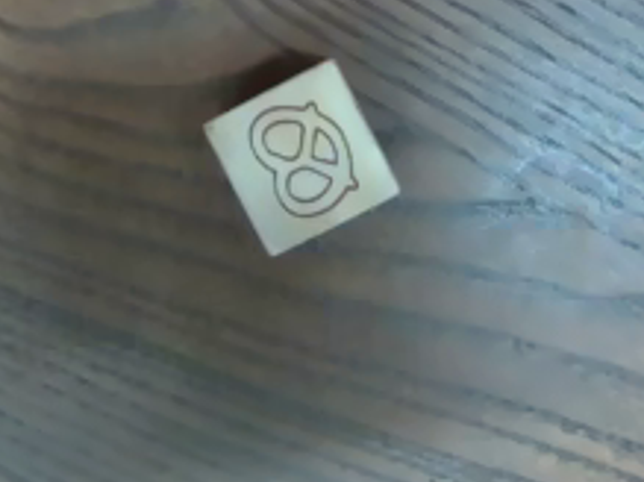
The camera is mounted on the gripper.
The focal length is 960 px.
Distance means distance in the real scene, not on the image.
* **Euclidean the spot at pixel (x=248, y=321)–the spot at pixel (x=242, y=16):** 7.1 cm
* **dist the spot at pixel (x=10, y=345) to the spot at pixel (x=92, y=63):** 7.1 cm
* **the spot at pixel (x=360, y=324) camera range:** 22.7 cm
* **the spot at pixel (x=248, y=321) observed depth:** 22.7 cm
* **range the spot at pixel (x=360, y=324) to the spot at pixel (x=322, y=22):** 7.1 cm
